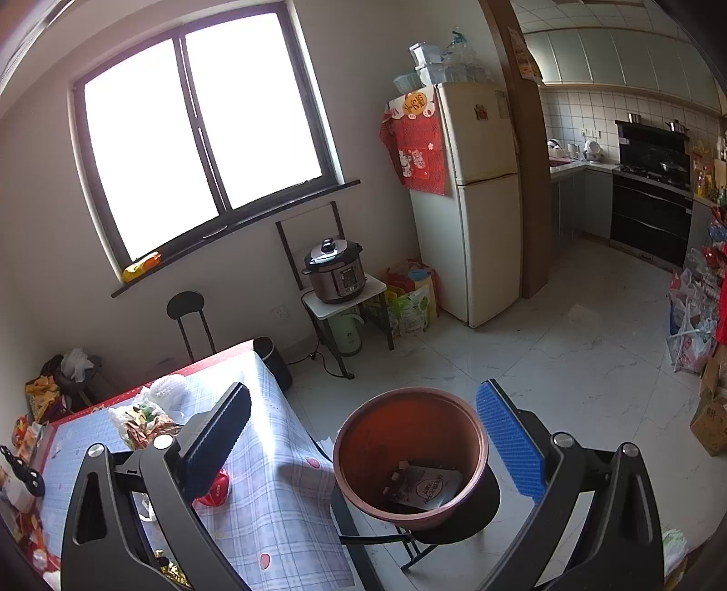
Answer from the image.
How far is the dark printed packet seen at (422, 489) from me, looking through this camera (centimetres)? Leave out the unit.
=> 50.2
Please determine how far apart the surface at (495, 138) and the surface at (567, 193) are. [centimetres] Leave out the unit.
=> 137.7
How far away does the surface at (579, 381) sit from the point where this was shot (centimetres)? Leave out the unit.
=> 106.0
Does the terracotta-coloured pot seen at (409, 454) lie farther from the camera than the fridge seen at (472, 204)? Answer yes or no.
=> no
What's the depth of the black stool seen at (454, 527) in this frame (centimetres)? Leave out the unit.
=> 44.7
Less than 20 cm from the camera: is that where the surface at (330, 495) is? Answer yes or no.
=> no
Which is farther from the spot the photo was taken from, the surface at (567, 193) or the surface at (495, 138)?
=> surface at (567, 193)
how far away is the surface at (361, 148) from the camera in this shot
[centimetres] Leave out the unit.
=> 149.0
